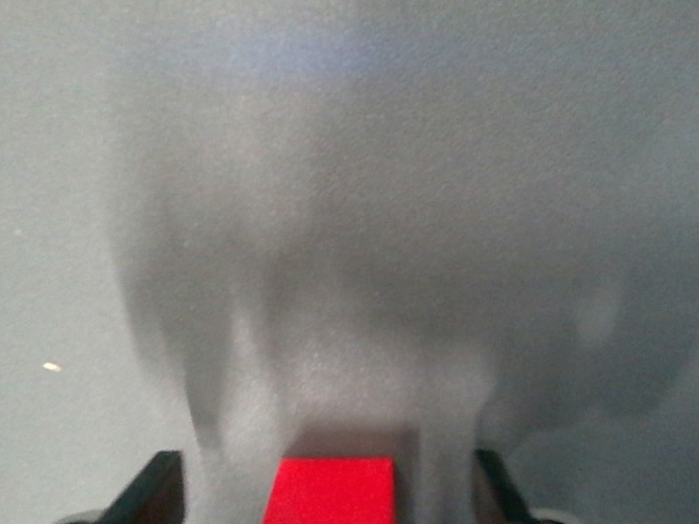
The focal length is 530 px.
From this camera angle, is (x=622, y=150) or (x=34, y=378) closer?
(x=622, y=150)

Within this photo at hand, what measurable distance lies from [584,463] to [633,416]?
20 millimetres

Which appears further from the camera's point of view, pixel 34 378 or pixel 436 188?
pixel 34 378

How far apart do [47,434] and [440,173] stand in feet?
0.461

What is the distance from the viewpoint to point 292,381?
0.147 meters

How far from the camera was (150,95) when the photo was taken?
0.421ft

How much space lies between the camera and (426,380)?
0.473 feet

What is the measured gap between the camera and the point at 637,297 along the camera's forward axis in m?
0.133

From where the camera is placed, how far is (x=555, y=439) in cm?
14.6

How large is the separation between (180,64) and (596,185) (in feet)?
0.340

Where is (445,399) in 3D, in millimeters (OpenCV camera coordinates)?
(27, 39, 145)

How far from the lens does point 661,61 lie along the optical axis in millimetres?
118

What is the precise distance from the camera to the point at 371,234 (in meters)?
0.134

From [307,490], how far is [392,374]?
0.128 feet

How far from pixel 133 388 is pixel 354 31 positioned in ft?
0.375

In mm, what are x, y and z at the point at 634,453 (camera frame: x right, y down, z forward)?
(81, 55, 145)

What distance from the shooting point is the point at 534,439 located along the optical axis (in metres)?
0.146

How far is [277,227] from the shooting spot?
5.32 inches

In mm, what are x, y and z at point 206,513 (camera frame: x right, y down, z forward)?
(-46, 81, 162)

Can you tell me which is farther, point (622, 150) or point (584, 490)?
point (584, 490)

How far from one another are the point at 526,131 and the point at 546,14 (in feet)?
0.082
